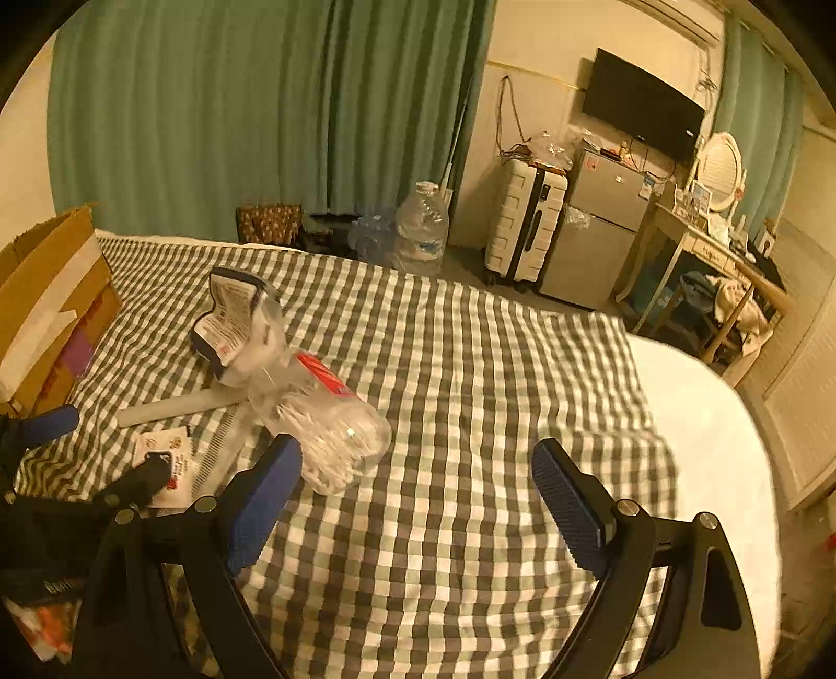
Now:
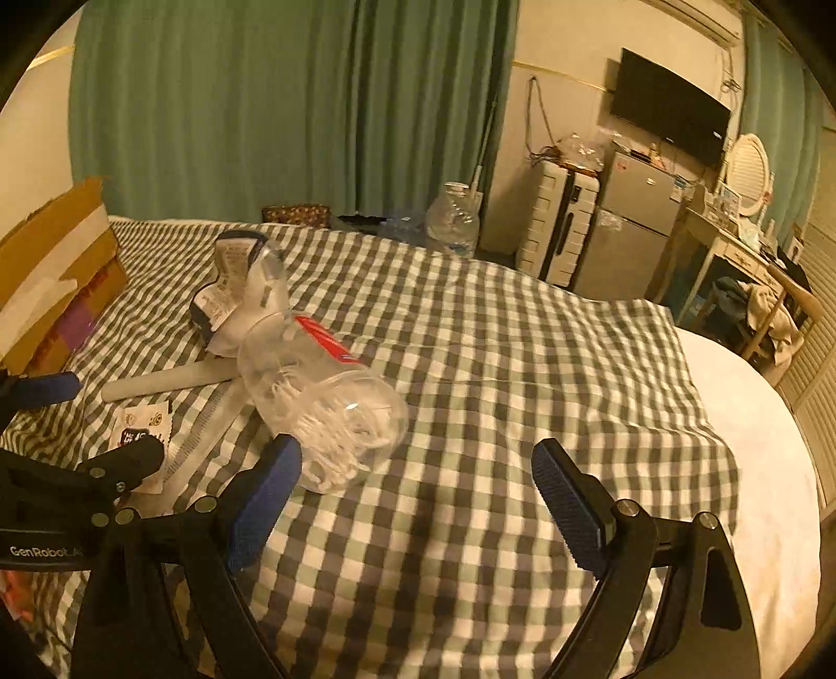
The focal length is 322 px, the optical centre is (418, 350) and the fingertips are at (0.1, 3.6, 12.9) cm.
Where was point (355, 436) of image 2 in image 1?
[351, 449]
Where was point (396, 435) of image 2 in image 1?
[381, 446]
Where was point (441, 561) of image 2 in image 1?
[422, 542]
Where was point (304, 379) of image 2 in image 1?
[306, 405]
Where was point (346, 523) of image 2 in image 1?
[348, 517]
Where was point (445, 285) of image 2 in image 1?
[417, 308]
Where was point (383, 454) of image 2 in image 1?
[372, 461]
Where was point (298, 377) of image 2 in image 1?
[300, 403]
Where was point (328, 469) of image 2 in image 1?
[331, 476]
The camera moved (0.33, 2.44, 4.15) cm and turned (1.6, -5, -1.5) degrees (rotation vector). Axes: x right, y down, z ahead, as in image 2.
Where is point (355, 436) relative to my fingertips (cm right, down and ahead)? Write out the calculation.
Match in image 1: (351, 449)
Lens distortion: too large to triangulate
Depth by eye ≈ 14.0 cm
Right of the camera ≈ -2.9 cm
Down from the camera ≈ 3.9 cm
Offset = (right, down, depth) - fingertips = (-2.9, 3.9, 14.0) - (0.1, 3.6, 12.9) = (-3.0, 0.3, 1.1) cm
Would closing now pinch that exact spot? maybe
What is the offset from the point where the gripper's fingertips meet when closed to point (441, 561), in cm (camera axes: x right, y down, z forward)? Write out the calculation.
Match in image 1: (422, 542)
Lens distortion: too large to triangulate
Depth by eye ≈ 12.6 cm
Right of the camera ≈ 1.0 cm
Down from the camera ≈ 9.8 cm
Offset = (right, down, depth) - fingertips = (1.0, 9.8, 12.6) - (0.1, 3.6, 12.9) = (0.9, 6.2, -0.3) cm
Would closing now pinch that exact spot? no
